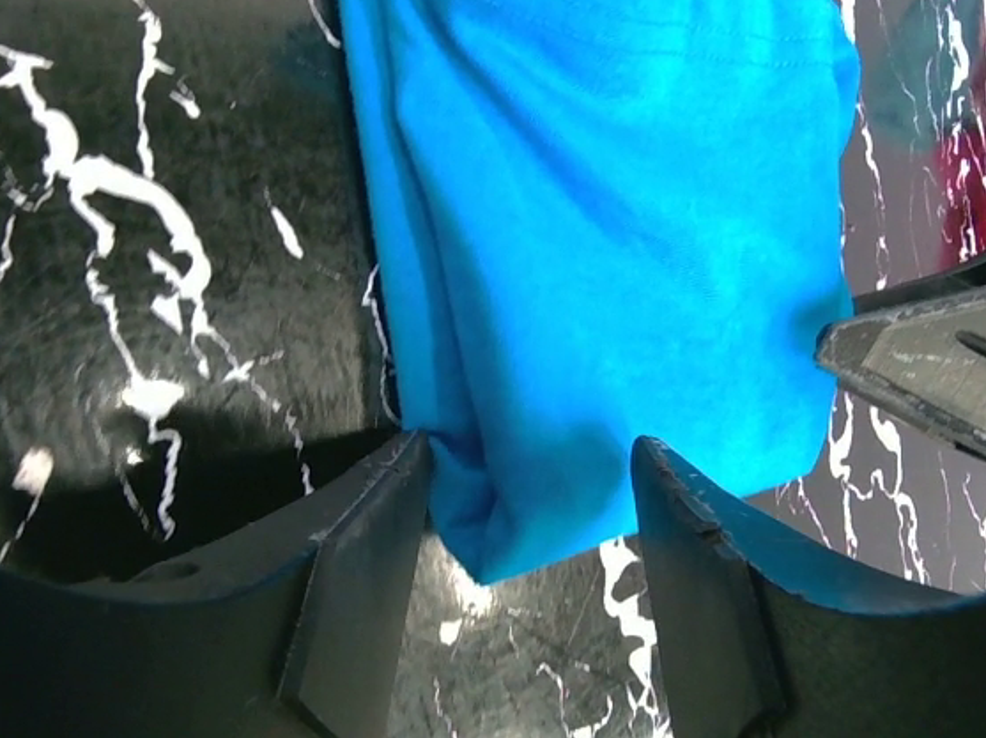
> Would a 10 cm advance of the TCP along its approach vector fall short of the blue cloth @ column 606, row 123? True or false?
False
> Does the direction the gripper faces take it within 3 cm of the blue cloth @ column 606, row 123? True or false?
False
